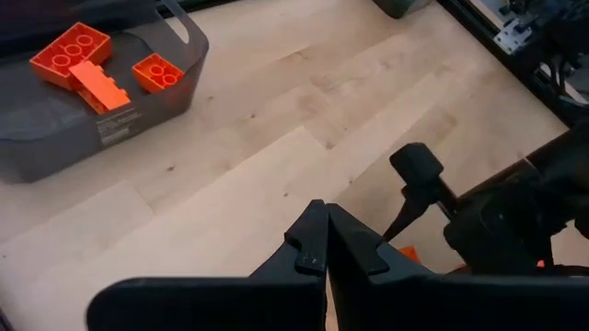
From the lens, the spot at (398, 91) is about 47.3 centimetres away.
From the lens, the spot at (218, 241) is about 27.6 centimetres away.
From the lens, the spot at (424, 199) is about 27.2 centimetres away.
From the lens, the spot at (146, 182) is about 27.7 centimetres away.
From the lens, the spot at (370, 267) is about 6.2 centimetres away.
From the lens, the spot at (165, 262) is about 25.3 centimetres away.
